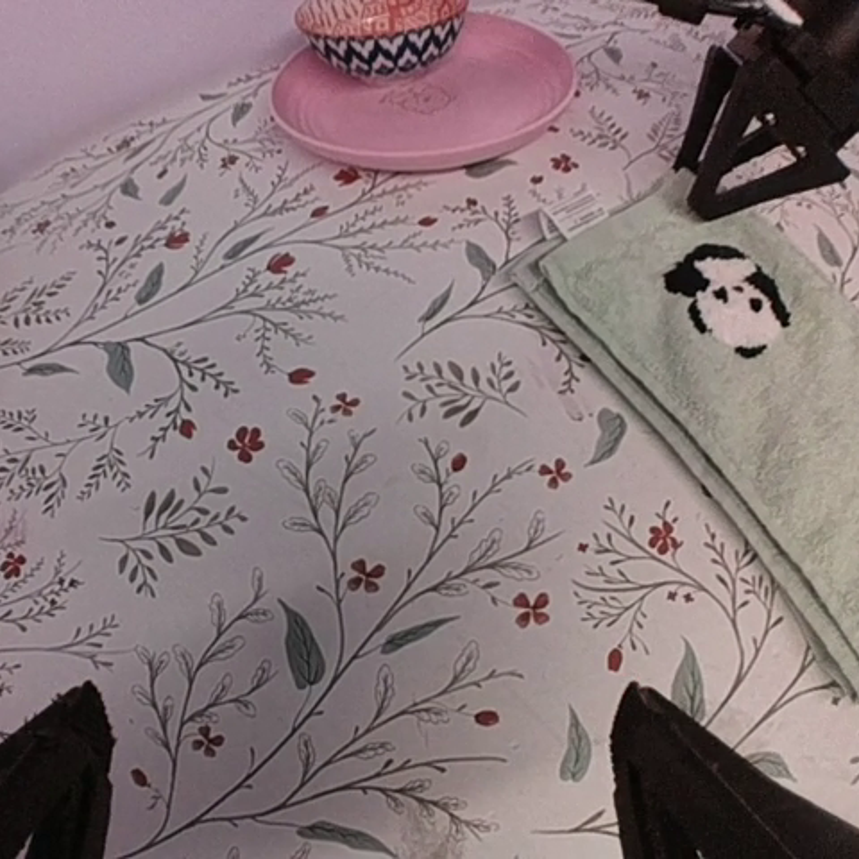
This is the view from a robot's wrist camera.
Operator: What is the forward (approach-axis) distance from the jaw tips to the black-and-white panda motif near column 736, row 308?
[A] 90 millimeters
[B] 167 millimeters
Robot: B
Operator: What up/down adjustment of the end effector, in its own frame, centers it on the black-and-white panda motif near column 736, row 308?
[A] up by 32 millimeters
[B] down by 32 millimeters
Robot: A
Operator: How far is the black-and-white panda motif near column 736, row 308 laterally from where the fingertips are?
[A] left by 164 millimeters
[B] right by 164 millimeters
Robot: B
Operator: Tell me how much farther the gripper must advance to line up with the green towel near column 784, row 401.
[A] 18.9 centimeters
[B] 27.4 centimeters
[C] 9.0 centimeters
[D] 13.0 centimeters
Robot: D
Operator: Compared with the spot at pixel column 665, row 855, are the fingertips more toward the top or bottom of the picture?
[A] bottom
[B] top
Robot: B
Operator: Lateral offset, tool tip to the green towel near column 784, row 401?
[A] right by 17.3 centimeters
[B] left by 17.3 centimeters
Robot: A
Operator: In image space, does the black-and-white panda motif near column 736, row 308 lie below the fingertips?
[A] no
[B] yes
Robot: A
